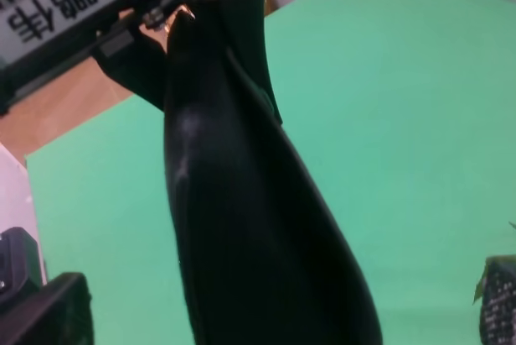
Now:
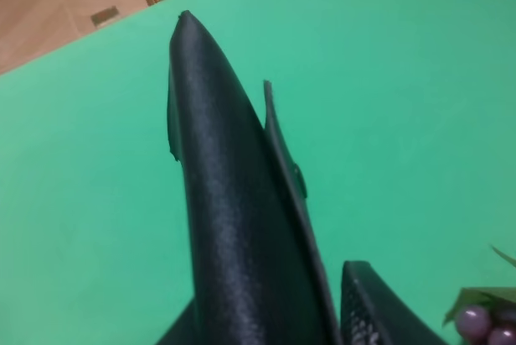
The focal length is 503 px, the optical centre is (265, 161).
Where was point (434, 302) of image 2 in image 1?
[464, 280]
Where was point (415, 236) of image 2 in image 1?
[442, 226]
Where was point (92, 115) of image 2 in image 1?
[147, 157]
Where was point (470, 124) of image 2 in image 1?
[483, 127]
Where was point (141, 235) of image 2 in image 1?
hidden
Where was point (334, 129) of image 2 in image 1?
[361, 145]
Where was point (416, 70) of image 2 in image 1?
[431, 87]
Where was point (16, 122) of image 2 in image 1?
[82, 171]
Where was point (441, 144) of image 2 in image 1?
[458, 147]
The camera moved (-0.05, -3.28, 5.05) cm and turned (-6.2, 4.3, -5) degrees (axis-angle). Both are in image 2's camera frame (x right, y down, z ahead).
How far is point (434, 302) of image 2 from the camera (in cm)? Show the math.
In image 1: (464, 280)
Lens distortion: small
Without the rotation = (464, 280) rotated by (6.2, -4.3, 5) degrees = (410, 236)
Parallax in y = 236 − 302 = -66 px
Pixels from centre = 236 − 161 = 75 px
Depth = (focal length × move down − pixels from centre × move ahead) / parallax = (503 × (-3.28) − 75 × 5.05) / (-66) = (-1649.84 − 378.75) / (-66) = -2028.59 / (-66) = 30.7 cm
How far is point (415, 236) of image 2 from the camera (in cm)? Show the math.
In image 1: (442, 226)
Lens distortion: small
Without the rotation = (442, 226) rotated by (6.2, -4.3, 5) degrees = (395, 183)
Parallax in y = 183 − 236 = -53 px
Pixels from centre = 183 − 161 = 22 px
Depth = (focal length × move down − pixels from centre × move ahead) / parallax = (503 × (-3.28) − 22 × 5.05) / (-53) = (-1649.84 − 111.1) / (-53) = -1760.94 / (-53) = 33.2 cm
